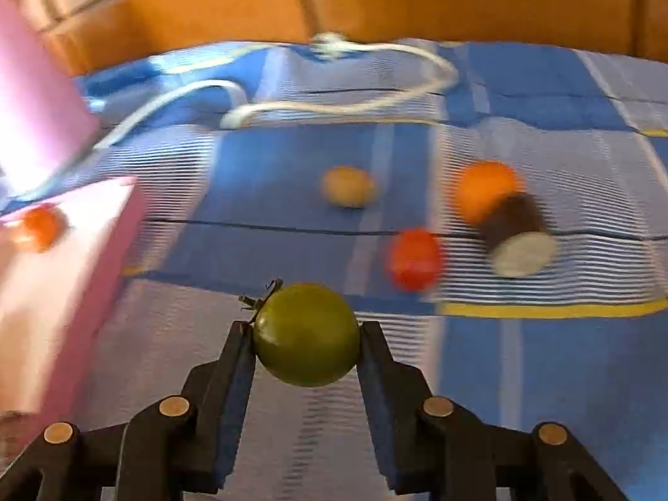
In image coordinates, must the blue cloth seen at 636,310 move up or down to reach the orange seen at 484,183?
a) down
b) up
b
Along the horizontal axis of the image, is the red tomato seen at 413,258 left or right of the blue cloth seen at 636,310?
a) right
b) left
b
Does the green fruit seen at 304,330 come in wider than 2 inches?
a) Yes
b) No
b
Imagine the robot picked up the orange seen at 484,183 and placed it at the green fruit seen at 304,330. Would it have moved the object closer to the camera or farther from the camera?
a) farther
b) closer
b
